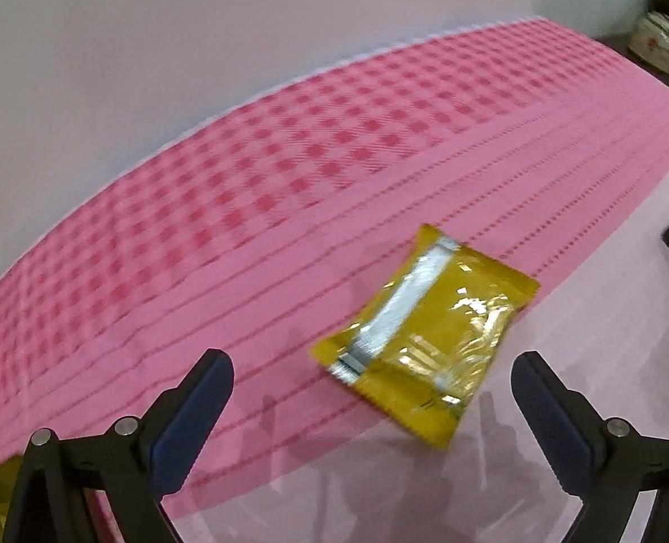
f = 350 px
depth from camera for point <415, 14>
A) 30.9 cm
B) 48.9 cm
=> A
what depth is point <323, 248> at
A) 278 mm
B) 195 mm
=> B
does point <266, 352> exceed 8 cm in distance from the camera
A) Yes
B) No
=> A
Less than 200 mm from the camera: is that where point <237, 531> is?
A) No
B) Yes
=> B
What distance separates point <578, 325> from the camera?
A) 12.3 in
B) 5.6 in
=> B
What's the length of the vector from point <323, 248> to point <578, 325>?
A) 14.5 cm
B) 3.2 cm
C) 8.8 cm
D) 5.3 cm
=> A
